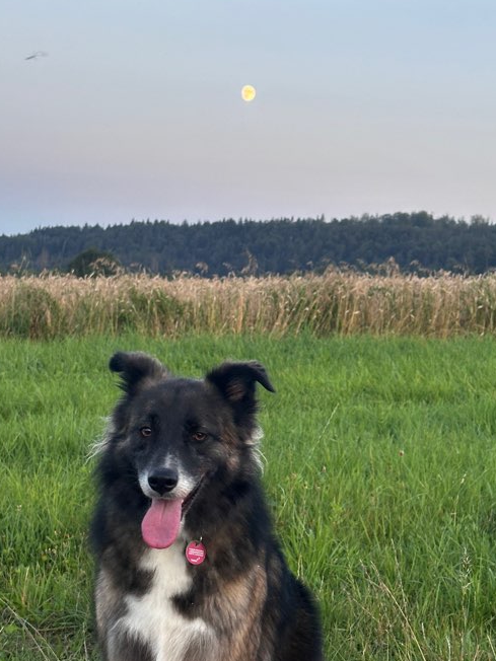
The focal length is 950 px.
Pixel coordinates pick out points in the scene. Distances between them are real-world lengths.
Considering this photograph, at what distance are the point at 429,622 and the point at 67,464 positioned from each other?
3540 mm

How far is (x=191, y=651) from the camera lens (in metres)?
3.14

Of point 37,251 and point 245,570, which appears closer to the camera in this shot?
point 245,570

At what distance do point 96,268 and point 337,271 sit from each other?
16.6 feet

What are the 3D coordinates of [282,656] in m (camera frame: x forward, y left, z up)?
(3.41, -0.13, -1.18)

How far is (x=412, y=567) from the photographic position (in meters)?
5.13

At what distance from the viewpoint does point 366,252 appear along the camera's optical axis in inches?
1388

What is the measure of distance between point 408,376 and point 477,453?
3637mm

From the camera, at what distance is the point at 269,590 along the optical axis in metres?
3.41

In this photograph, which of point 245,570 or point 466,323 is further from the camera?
point 466,323

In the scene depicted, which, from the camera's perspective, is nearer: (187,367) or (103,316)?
(187,367)

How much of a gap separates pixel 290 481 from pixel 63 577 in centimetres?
180

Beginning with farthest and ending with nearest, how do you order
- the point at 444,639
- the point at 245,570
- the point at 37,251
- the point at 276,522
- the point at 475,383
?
the point at 37,251 → the point at 475,383 → the point at 276,522 → the point at 444,639 → the point at 245,570

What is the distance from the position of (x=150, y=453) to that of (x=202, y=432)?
21cm

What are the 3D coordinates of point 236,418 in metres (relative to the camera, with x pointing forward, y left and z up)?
(3.53, 0.04, -0.33)

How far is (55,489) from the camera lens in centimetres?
624

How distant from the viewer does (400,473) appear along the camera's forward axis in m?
6.70

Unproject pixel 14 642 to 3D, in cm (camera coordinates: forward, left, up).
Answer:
(472, 117, -157)

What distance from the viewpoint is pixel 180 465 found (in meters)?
3.20

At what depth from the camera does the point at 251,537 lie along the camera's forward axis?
11.0ft

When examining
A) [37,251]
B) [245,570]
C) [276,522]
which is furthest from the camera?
[37,251]

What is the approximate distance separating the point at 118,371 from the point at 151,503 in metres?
0.67

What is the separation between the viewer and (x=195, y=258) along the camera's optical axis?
1147 inches
